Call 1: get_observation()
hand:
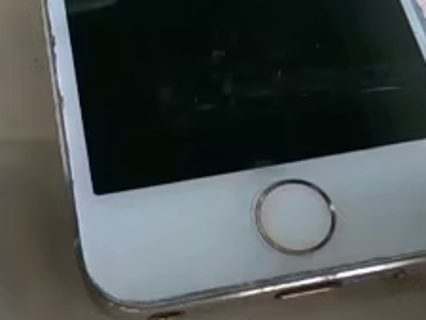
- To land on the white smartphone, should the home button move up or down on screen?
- up
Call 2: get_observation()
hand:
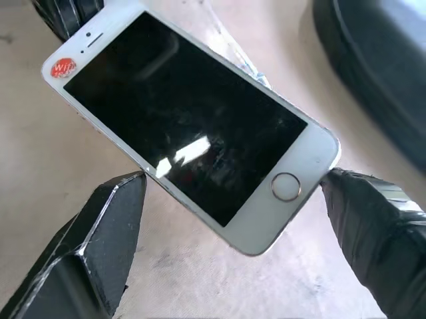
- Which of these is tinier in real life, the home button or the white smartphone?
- the home button
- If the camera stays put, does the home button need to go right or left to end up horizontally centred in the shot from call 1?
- left
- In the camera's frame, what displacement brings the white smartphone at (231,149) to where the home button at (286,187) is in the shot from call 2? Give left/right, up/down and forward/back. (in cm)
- 1.9 cm right / 1.4 cm down / 0.5 cm back
